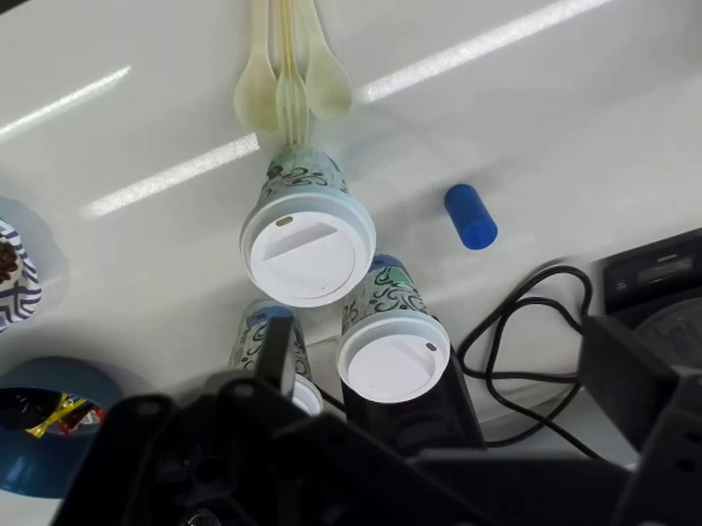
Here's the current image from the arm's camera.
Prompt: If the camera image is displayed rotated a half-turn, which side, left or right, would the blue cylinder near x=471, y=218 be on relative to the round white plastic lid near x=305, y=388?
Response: left

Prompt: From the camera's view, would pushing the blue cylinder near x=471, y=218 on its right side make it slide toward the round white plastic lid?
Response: yes

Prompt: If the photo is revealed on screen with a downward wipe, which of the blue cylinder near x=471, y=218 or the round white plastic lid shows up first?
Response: the blue cylinder

